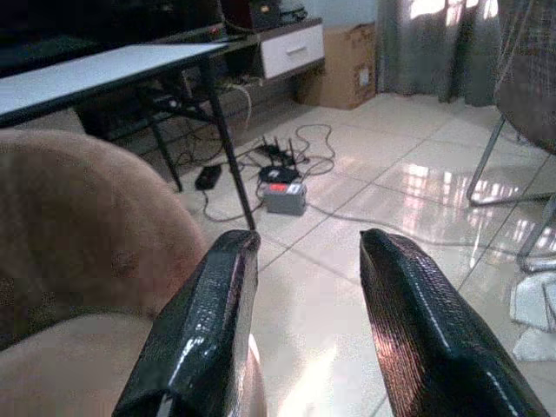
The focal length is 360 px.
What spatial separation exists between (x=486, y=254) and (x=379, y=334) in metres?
1.199

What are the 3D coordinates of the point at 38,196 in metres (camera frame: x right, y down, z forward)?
(-0.417, -0.020, 0.612)

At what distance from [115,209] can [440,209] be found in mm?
1138

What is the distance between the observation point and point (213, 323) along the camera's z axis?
6.1cm

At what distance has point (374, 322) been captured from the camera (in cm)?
8.8

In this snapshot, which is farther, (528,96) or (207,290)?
(528,96)

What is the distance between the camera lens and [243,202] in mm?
1327

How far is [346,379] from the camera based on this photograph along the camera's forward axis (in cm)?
86.3

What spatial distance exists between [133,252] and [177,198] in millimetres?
113

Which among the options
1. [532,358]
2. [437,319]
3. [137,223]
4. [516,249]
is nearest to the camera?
[437,319]

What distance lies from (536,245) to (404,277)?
127.9 cm

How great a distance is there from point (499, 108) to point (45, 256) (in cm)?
121.9

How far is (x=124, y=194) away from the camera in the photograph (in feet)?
1.903

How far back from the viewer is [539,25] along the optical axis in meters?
0.778

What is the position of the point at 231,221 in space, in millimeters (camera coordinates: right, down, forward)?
(-202, 53, 1484)

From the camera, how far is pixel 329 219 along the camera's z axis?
1.386m

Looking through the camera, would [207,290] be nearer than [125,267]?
Yes

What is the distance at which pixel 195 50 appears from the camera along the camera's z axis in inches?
40.05

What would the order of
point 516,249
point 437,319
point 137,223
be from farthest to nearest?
point 516,249 → point 137,223 → point 437,319

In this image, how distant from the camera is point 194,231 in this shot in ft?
1.933

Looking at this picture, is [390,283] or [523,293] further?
[523,293]

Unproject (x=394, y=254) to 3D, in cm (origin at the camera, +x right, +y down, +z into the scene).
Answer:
(2.5, 1.0, 7.8)
